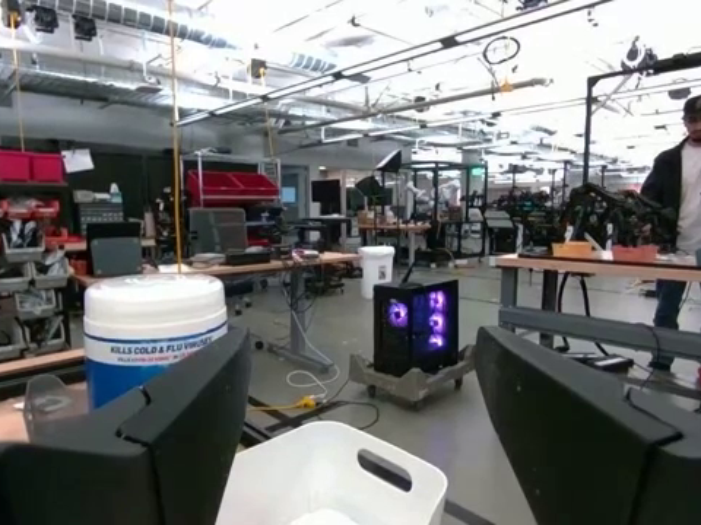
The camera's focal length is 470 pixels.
Query: Find the depth of pixel 470,145. Report lengths in m. Use a full sentence.
Result: The distance from the camera to pixel 470,145 comes out to 5.37 m.
Query: Could you figure out which of pixel 21,220 and pixel 222,452 is farther away? Use a full sentence.
Result: Looking at pixel 21,220 and pixel 222,452, the one further back is pixel 21,220.
Query: Between pixel 450,121 and pixel 406,368, which is nearer the lens? Use a full sentence.
Result: Of pixel 406,368 and pixel 450,121, the shallower in depth is pixel 406,368.
Query: Range to pixel 392,83 in m? Use a full sentence.
Result: From the lens, pixel 392,83 is about 5.30 m away.
Query: Give me the direct distance from pixel 470,145 to pixel 21,220. Report lengths in m. Use a full sentence.
Result: Measured in 3D, the distance from pixel 470,145 to pixel 21,220 is 4.50 m.
Query: what depth is pixel 297,121 at
Report lengths in m. Use a full sentence.
Result: The camera sees pixel 297,121 at a depth of 5.24 m.
Query: how far pixel 392,83 from pixel 222,452
Report lengths in m. Use a full sentence.
Result: The segment joining pixel 392,83 and pixel 222,452 has a length of 5.62 m.
